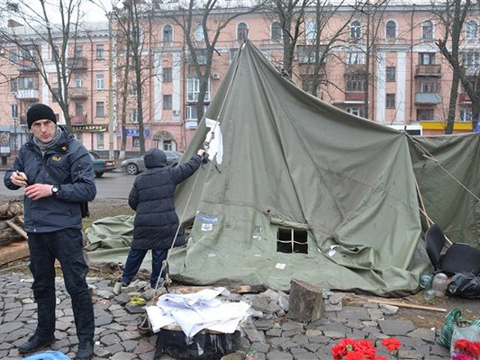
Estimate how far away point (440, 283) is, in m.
5.785
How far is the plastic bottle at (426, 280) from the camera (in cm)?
593.0
